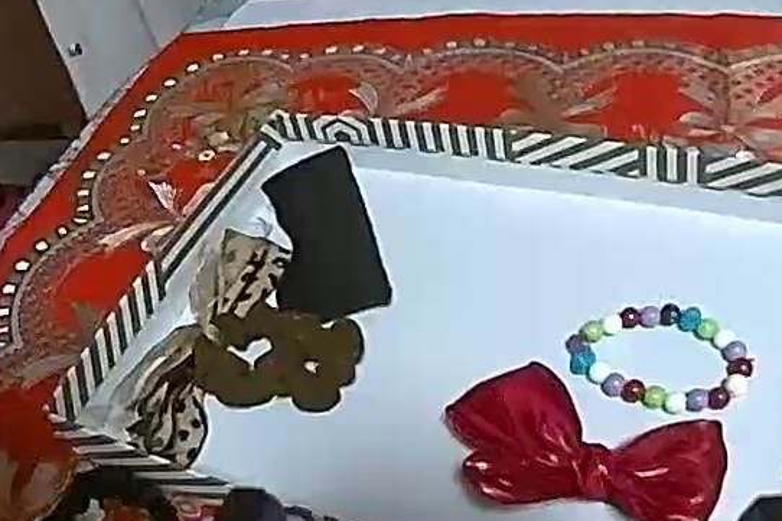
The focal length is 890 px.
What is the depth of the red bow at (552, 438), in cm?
35.2
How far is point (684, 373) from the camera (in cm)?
37.4
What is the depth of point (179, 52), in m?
0.663
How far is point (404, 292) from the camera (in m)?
0.432
